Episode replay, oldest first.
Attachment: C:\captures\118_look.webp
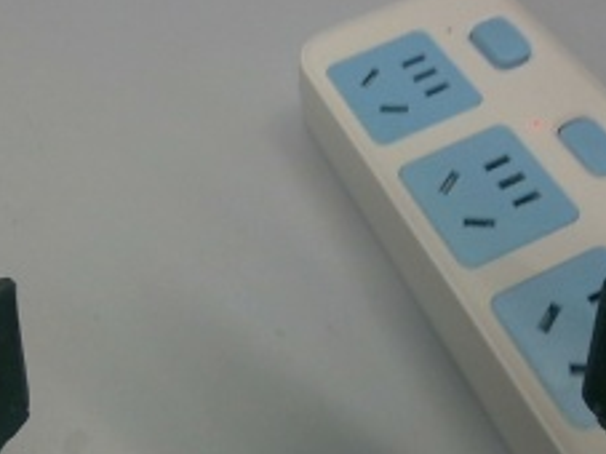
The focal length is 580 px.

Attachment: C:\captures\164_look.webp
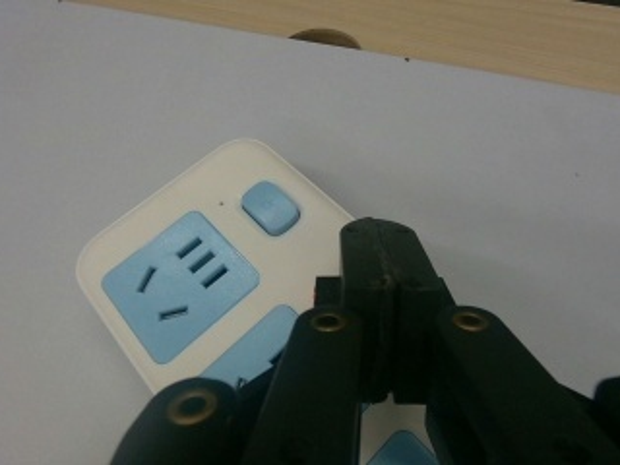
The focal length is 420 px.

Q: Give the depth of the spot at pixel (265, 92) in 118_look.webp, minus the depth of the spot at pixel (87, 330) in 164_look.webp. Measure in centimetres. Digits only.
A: 7
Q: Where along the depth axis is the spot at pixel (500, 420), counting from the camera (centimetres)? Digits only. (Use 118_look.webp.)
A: 15
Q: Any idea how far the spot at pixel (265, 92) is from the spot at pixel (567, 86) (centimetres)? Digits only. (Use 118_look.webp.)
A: 10
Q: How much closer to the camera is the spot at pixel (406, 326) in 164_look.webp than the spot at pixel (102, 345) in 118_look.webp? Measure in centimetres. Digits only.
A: 9
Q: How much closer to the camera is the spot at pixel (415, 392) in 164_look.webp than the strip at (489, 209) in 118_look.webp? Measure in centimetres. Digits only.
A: 8
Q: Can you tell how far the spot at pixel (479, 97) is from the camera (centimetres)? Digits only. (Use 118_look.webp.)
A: 17
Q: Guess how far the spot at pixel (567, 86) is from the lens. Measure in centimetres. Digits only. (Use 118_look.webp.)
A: 17
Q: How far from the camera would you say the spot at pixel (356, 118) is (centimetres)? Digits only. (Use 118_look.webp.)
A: 17
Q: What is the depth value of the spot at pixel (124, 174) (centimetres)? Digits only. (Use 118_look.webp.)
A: 20
